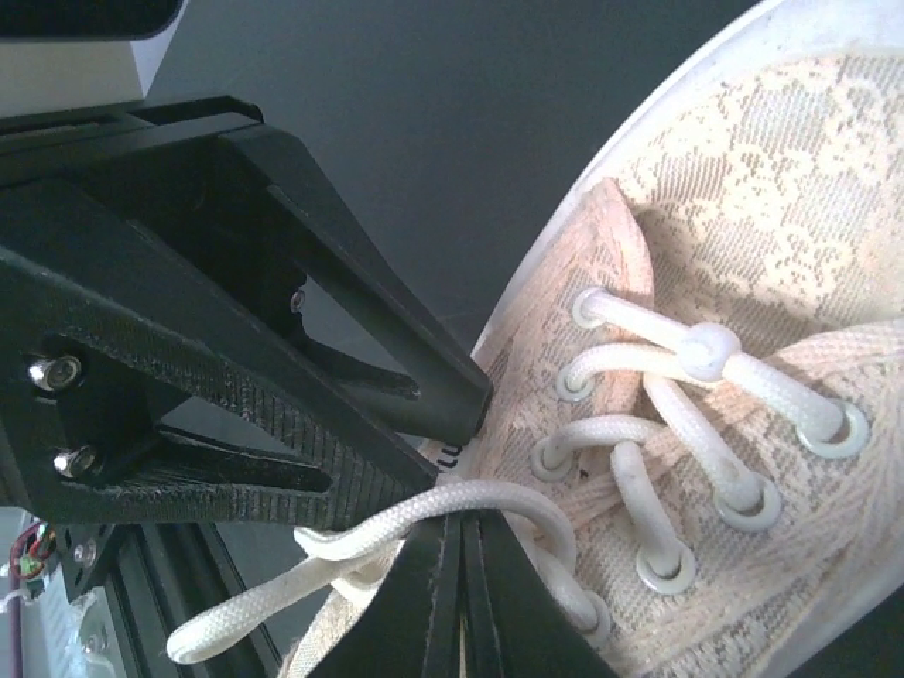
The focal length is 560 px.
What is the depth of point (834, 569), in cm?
7.5
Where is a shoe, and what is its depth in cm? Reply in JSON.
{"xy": [695, 437], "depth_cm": 8.4}
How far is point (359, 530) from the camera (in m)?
0.09
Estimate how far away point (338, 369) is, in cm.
13.2
